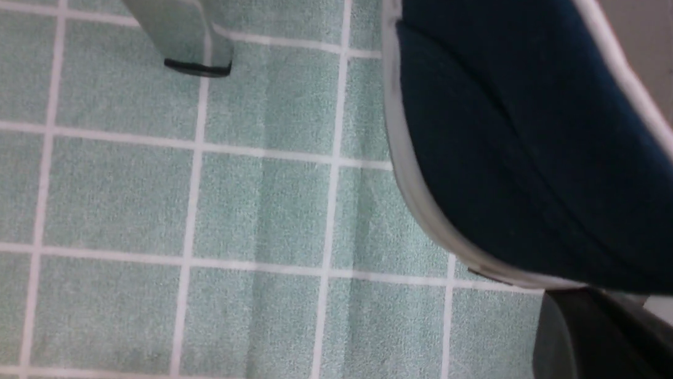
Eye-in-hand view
(1) How much distance separates the camera from pixel (129, 243) (millimeters)?
Solution: 190
(2) how far away is pixel (140, 31) from the camera in this shot
Measure in millimeters.
Solution: 194
(3) Give the depth of pixel (143, 99) relative to the camera. Measure in millimeters.
Solution: 193
(4) Where along the depth axis is pixel (311, 41), counting from the camera (millimeters)?
Solution: 199
